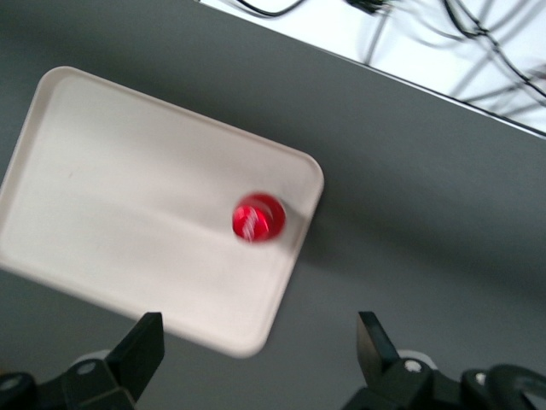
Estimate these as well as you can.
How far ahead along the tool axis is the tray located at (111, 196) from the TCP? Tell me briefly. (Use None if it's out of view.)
Approximately 10.7 in.
